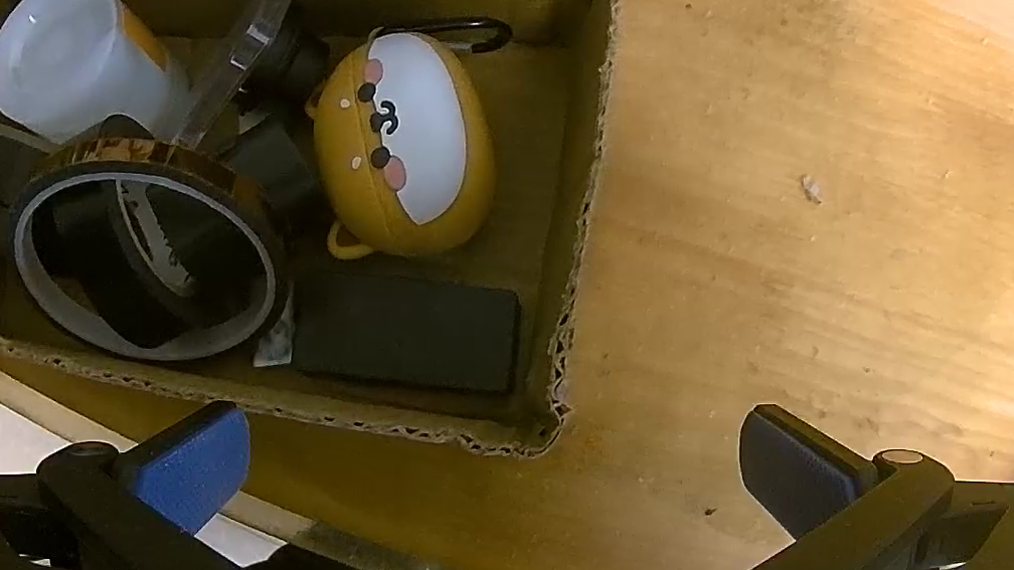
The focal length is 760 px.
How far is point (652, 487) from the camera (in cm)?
22.9
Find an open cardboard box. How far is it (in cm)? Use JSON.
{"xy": [587, 134], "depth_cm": 19.0}
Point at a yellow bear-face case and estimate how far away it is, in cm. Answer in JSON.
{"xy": [405, 145], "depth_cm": 21.0}
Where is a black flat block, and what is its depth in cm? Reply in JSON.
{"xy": [405, 335], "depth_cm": 22.9}
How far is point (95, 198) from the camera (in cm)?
18.8
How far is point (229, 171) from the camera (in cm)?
19.4
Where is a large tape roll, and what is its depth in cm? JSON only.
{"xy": [144, 255], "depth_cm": 19.7}
